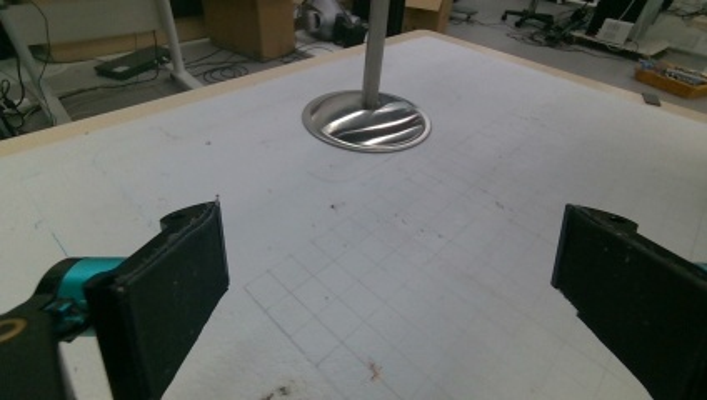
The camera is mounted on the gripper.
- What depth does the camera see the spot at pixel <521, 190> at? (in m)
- About 0.340 m from the camera.
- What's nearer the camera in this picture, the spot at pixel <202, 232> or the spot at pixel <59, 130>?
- Looks like the spot at pixel <202, 232>.
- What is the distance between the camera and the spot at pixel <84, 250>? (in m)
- It's 0.250 m away.
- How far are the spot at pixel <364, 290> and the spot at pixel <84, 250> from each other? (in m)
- Somewhere around 0.197 m.
